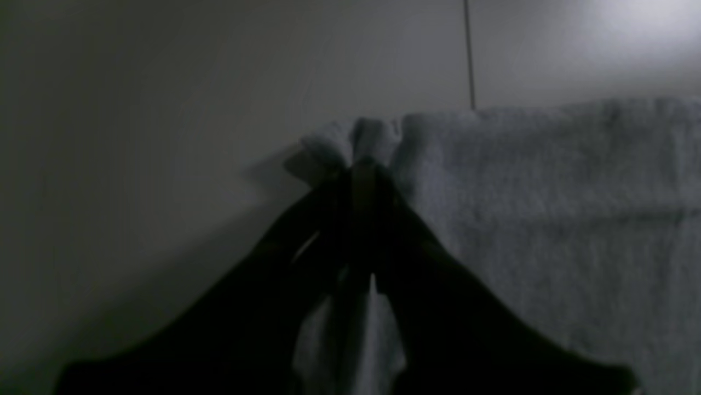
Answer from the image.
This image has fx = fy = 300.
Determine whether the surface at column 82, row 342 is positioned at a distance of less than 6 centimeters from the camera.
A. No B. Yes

A

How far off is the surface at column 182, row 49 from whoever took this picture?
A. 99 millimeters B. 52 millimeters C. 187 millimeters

A

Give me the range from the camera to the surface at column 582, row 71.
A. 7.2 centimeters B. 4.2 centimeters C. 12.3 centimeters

C

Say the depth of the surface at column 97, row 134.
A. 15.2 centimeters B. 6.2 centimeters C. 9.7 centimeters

C

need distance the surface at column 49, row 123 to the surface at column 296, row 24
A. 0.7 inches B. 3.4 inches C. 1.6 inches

B

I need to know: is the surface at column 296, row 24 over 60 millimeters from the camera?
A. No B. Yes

B

